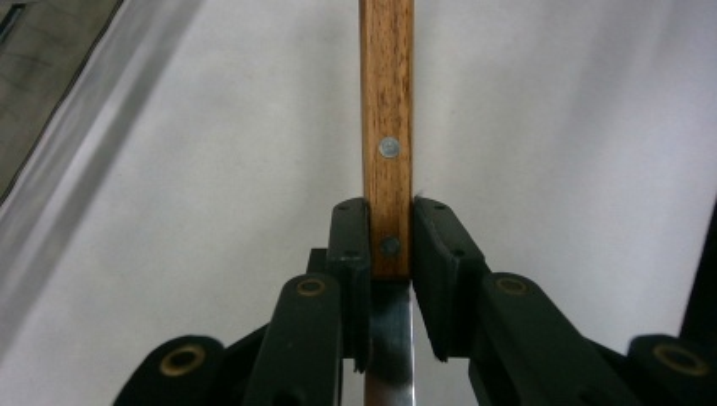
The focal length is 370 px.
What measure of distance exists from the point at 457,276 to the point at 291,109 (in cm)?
9.3

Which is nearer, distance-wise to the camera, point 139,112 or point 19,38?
point 19,38

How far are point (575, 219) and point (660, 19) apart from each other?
0.312 ft

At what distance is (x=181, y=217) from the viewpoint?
0.420 feet

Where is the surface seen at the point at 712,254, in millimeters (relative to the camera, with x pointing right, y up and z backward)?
(135, -19, -139)

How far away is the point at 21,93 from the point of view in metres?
0.112

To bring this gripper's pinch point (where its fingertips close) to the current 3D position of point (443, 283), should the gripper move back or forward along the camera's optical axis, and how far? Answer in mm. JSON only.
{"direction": "back", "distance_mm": 41}

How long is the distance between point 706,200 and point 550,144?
65 millimetres

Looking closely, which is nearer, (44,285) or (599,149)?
(44,285)

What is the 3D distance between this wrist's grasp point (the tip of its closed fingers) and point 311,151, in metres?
0.043

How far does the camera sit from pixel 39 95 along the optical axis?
0.118 meters

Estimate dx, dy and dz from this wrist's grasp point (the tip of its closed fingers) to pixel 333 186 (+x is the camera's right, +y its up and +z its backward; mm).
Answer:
(-18, 13, -20)

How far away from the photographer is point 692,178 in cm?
14.3

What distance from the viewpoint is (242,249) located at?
12.8 centimetres

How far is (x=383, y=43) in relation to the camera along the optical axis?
0.087 m

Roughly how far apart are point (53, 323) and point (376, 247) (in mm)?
114

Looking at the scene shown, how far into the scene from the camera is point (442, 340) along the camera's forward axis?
0.073 meters

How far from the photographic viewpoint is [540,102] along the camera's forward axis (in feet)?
0.471

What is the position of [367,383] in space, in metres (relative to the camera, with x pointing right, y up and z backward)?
(0.002, -0.042, -0.086)

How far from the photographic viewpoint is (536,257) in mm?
134

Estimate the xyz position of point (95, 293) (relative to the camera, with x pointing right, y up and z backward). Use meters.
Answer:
(-0.088, -0.030, -0.122)

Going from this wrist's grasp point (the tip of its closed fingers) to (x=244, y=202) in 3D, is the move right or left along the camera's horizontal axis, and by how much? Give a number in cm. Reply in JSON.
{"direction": "left", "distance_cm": 5.0}

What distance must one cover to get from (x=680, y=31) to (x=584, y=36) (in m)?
0.042

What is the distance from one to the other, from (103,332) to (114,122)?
2.86 inches
